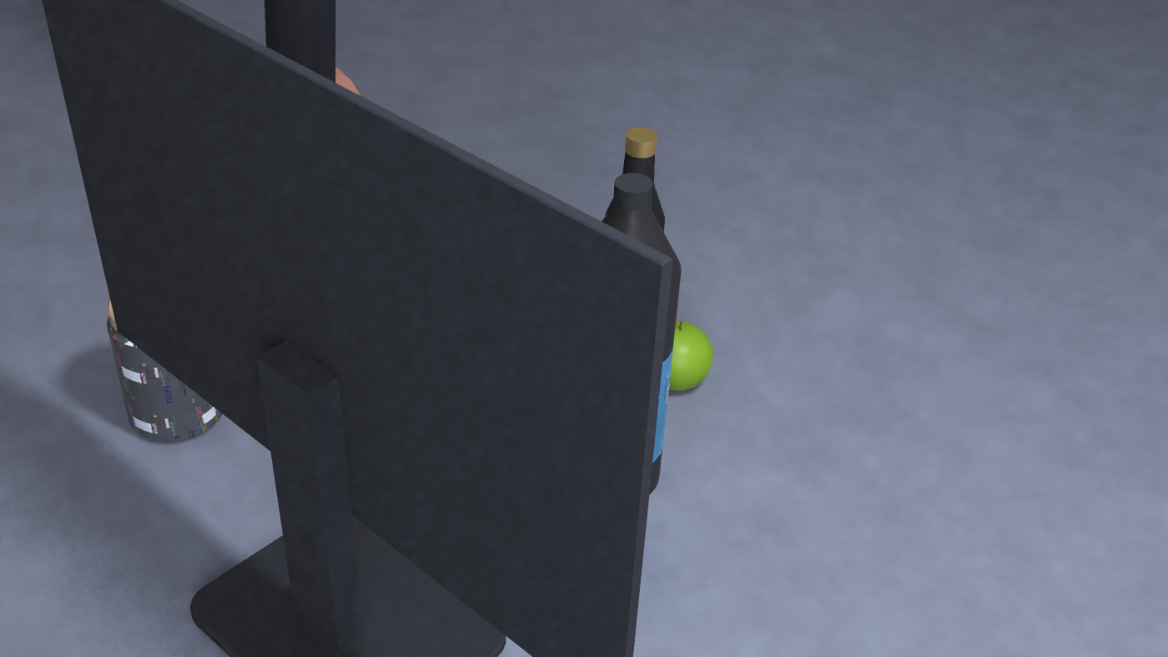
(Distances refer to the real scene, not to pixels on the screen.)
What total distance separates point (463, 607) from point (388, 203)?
0.44 meters

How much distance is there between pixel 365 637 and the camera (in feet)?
3.33

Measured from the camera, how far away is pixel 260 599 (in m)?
1.04

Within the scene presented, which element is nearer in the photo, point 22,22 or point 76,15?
point 76,15

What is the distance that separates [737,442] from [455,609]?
1.102 feet

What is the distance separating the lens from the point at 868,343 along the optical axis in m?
1.36

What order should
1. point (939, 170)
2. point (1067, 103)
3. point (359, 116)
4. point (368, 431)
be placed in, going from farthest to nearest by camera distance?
point (1067, 103) > point (939, 170) > point (368, 431) > point (359, 116)

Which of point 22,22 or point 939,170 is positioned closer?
point 939,170

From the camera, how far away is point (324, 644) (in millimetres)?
1005

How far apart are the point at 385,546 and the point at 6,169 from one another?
81.1 centimetres

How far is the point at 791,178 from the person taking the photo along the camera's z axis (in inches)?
63.99

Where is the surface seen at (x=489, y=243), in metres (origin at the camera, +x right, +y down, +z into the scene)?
(-0.049, -0.045, 0.671)

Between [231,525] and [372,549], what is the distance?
132mm

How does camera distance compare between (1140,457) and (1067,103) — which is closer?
(1140,457)

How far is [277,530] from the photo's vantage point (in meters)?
1.11

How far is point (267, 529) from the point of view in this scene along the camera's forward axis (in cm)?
111.5

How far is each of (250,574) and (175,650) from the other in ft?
0.28

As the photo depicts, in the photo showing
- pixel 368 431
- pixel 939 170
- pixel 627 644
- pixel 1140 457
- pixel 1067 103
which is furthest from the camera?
pixel 1067 103

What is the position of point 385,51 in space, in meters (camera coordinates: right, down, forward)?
(-0.289, -0.403, 1.867)

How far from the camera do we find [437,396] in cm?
77.5

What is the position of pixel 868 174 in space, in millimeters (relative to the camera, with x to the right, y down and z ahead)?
(363, -197, 1641)

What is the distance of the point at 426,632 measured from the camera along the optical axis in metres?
1.02

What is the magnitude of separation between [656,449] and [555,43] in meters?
0.94
